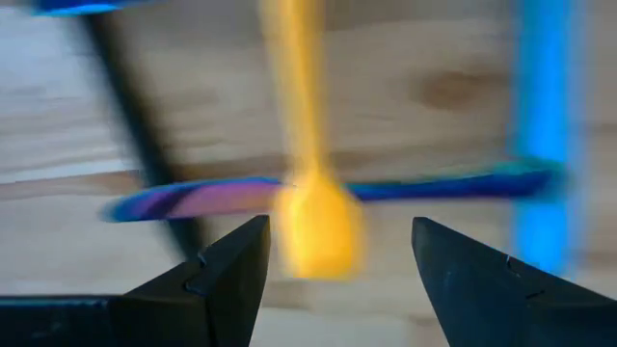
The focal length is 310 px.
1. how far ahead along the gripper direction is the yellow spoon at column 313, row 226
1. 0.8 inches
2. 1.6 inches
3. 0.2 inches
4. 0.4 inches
2. 1.6 inches
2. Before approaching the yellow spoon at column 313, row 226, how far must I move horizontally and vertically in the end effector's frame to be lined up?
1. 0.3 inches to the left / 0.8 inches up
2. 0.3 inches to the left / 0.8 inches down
2. 0.3 inches to the left / 0.8 inches down
